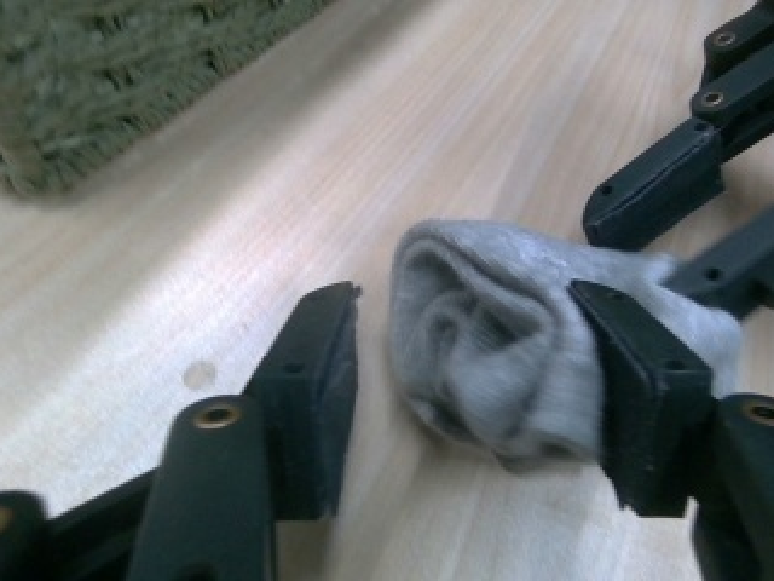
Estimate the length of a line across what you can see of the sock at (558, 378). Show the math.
Real size ≈ 3.6 cm
Endpoints: (551, 451), (573, 244)
Apparent size = √((573 - 551)² + (451 - 244)²) = 208 px
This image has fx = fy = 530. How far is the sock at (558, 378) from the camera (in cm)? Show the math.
Distance from the camera = focal length × real size / apparent size = 530 × 3.6 / 208 = 9.2 cm
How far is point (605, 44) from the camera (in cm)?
23.4
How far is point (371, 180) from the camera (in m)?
0.150
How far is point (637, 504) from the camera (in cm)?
7.3
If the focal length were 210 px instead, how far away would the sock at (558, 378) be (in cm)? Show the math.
Distance from the camera = focal length × real size / apparent size = 210 × 3.6 / 208 = 3.6 cm
